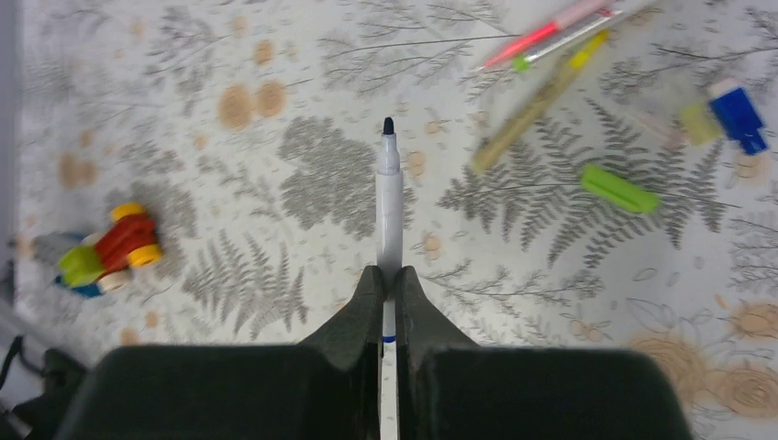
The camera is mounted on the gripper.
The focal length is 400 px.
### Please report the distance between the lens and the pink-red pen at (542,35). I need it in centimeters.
Maybe 23.0 cm.

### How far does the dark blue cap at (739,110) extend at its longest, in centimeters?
About 3.9 cm.

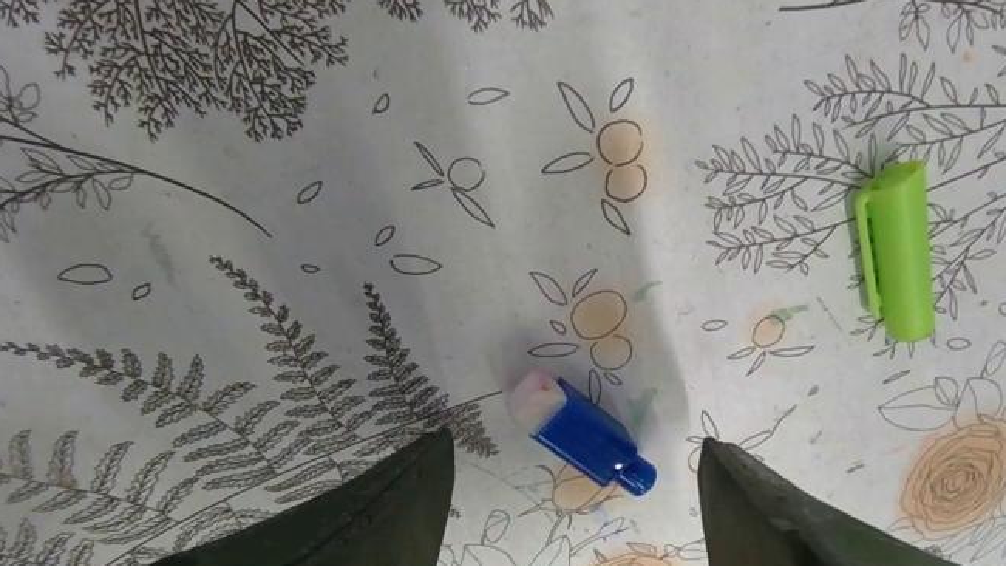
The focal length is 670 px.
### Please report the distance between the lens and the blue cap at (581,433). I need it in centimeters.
Maybe 14.8 cm.

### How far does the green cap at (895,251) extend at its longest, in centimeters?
About 4.1 cm.

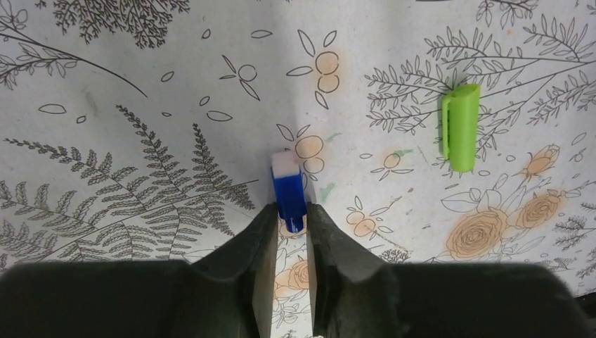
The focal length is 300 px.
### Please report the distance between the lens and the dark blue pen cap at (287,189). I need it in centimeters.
Maybe 13.2 cm.

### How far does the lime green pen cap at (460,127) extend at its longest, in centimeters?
About 4.1 cm.

